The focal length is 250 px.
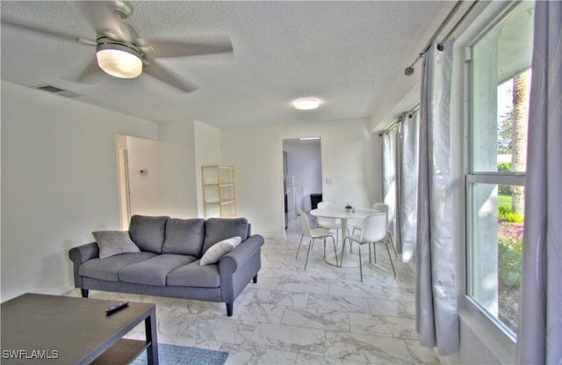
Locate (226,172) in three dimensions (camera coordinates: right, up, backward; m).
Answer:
(-1.19, 0.21, -5.45)

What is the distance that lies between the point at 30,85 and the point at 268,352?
3.55 meters

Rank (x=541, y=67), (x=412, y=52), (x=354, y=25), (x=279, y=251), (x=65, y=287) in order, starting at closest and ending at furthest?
(x=541, y=67)
(x=354, y=25)
(x=412, y=52)
(x=65, y=287)
(x=279, y=251)

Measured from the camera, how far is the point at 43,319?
1.59 meters

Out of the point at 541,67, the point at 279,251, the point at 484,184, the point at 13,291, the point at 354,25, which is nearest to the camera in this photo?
the point at 541,67

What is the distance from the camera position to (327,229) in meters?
3.87

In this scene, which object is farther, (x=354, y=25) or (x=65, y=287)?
(x=65, y=287)

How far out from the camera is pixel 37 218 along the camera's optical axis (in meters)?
2.74

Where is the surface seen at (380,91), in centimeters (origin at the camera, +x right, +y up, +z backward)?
(127, 117, -315)

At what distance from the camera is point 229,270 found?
7.55 ft

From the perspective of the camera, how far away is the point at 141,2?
1434 millimetres

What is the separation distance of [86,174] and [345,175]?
4251 millimetres

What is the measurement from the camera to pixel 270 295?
2715 millimetres

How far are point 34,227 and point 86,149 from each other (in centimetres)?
112

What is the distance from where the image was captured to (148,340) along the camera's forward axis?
1.68 metres

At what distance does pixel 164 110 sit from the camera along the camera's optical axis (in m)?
3.81

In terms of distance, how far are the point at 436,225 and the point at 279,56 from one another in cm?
179

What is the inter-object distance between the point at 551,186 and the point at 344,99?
2.96 m

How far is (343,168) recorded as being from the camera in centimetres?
496

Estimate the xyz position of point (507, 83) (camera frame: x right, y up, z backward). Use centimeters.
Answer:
(119, 51, -129)

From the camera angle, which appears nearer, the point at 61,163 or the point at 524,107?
the point at 524,107

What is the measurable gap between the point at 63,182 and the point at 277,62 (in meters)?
2.96

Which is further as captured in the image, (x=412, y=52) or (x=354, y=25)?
(x=412, y=52)
